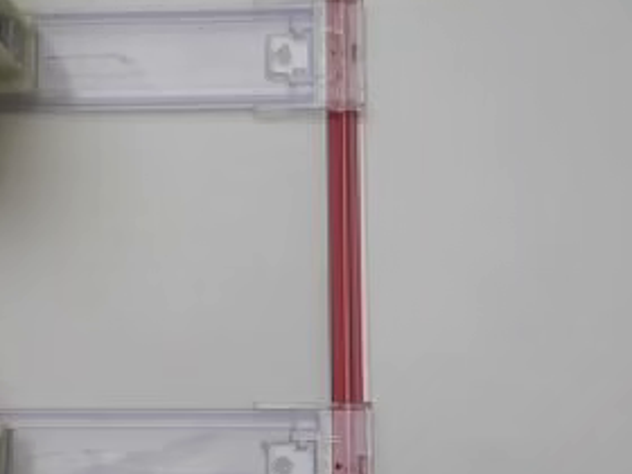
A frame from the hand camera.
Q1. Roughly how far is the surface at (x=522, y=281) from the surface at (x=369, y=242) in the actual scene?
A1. 4.9 cm

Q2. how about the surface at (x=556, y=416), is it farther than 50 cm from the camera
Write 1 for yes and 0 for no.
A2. 0

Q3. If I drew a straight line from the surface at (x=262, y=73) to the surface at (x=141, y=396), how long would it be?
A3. 11.2 cm

